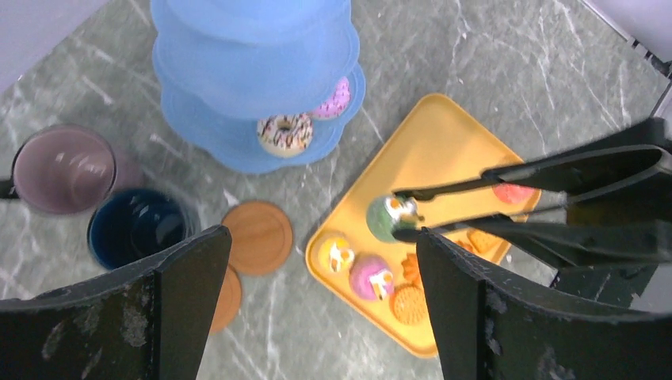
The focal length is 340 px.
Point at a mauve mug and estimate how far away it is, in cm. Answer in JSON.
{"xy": [70, 169], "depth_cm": 36.9}
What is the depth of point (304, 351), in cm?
41.9
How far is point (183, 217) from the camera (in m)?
0.34
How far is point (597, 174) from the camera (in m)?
0.25
